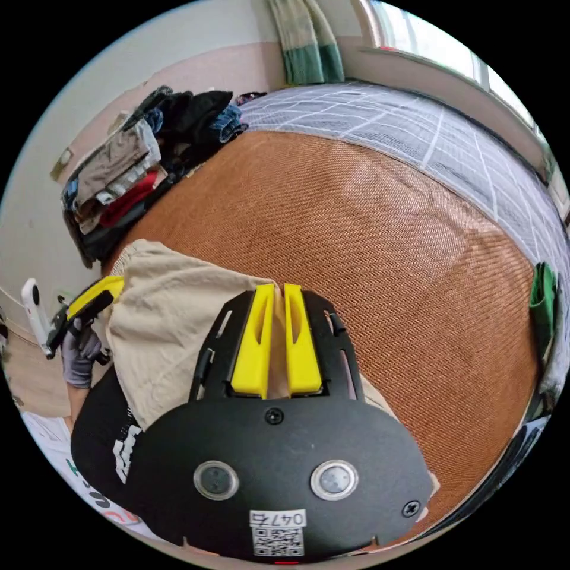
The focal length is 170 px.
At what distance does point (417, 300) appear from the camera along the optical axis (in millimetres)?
147

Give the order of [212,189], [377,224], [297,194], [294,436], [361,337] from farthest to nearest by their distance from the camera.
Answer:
[212,189]
[297,194]
[377,224]
[361,337]
[294,436]

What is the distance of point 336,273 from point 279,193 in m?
0.155

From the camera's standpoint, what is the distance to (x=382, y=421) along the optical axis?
1.59 inches

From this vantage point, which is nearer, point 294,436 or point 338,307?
point 294,436

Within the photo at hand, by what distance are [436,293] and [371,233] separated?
104 millimetres

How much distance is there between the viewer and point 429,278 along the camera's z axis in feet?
0.489

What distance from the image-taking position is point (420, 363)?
127mm

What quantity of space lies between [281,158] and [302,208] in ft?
0.502

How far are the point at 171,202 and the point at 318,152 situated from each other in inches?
13.26

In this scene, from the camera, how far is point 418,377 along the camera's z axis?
123mm

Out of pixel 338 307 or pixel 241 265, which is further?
pixel 241 265

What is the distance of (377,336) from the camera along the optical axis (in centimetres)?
14.7

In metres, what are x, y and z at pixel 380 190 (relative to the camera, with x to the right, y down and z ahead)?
(0.139, -0.145, 0.197)

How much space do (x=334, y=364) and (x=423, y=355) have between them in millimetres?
139

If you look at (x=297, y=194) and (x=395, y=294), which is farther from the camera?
(x=297, y=194)

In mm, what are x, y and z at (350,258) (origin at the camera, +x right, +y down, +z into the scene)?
(73, -35, 177)

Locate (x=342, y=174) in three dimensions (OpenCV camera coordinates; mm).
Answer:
(90, -180, 218)

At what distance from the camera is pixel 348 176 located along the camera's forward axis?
21.6cm

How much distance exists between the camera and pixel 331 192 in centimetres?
21.2

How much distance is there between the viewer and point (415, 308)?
5.71 inches

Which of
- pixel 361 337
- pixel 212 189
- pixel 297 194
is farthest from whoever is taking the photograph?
pixel 212 189

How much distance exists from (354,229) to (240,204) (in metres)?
0.178
